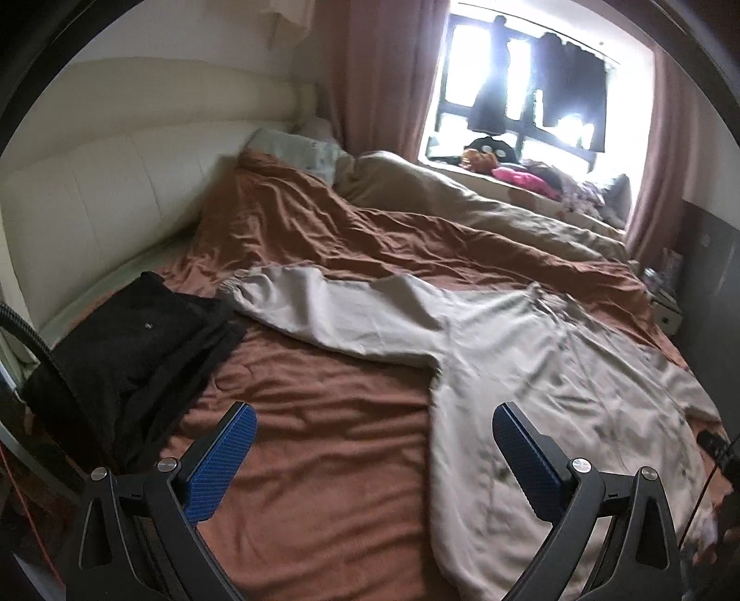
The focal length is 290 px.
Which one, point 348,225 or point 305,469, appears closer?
point 305,469

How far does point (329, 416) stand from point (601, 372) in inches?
21.80

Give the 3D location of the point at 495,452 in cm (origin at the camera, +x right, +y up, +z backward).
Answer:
(15.4, -16.5, -30.5)

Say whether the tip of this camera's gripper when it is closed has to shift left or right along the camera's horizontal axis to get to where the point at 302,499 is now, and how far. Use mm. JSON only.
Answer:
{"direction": "left", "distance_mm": 71}

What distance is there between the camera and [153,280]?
0.390 metres

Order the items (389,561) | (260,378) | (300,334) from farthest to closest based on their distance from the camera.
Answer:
(300,334)
(260,378)
(389,561)

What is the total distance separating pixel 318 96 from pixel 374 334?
5.176 ft

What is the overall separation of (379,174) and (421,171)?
184 mm

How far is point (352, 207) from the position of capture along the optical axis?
2.991 ft

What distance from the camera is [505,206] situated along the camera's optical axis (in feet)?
3.569

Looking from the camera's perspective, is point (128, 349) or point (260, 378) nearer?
point (128, 349)

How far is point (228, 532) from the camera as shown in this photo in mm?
192

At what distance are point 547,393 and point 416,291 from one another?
33.5cm

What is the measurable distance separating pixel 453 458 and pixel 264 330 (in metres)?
0.356

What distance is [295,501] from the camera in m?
0.240

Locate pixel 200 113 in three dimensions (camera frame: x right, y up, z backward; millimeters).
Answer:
(-614, 742, -668)

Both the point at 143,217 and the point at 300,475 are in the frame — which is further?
the point at 143,217

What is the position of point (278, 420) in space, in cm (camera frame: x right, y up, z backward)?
(-11.3, -12.1, -31.5)

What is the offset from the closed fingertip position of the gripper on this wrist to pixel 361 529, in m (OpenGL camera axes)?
(-0.010, -0.171, -0.095)

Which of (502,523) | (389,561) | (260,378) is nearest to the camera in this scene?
(389,561)

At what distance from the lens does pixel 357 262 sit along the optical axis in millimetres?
707

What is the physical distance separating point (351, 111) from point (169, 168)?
113.5 centimetres

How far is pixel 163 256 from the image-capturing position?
0.646 meters

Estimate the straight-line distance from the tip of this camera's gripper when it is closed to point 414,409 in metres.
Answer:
0.254

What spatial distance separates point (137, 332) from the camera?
0.956 feet

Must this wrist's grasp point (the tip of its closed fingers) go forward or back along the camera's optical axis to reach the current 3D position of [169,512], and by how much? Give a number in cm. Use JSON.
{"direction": "back", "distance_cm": 8.6}

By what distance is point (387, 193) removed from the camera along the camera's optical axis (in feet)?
3.361
